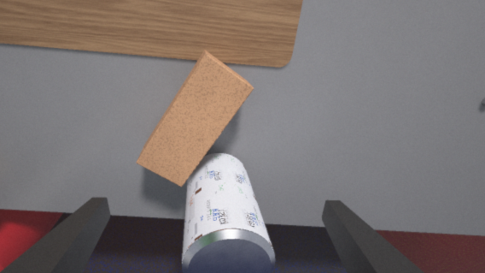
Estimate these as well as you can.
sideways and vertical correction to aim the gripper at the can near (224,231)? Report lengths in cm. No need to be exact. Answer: 0 to the right; 5 down
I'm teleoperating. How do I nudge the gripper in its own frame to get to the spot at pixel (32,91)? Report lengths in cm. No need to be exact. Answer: 17 to the left; 1 up; 15 forward
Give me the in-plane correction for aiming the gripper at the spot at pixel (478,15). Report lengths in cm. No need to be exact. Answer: 24 to the right; 7 up
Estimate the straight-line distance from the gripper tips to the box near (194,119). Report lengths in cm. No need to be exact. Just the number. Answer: 12
